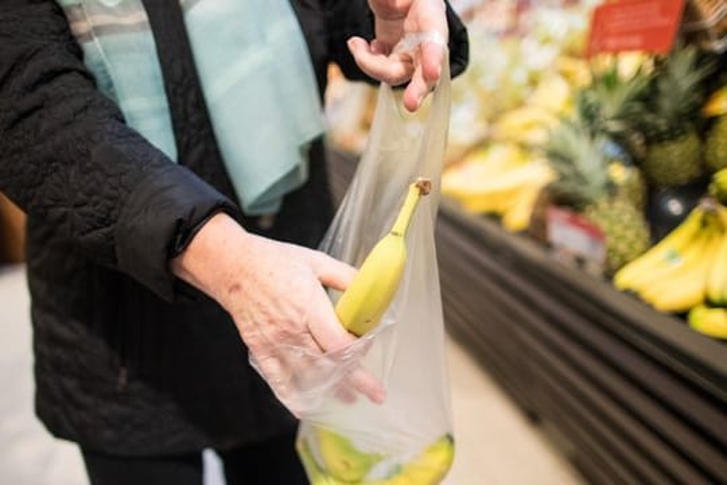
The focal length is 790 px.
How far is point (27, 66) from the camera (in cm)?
67.8
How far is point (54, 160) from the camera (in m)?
0.674
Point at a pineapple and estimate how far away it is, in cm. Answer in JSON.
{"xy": [595, 191], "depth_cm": 140.1}
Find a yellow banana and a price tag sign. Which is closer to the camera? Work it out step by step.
Yellow banana: pixel (380, 271), depth: about 64.6 cm
Price tag sign: pixel (575, 236), depth: about 138.6 cm
Depths: 64.6 < 138.6
Closer: yellow banana
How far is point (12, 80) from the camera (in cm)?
67.5
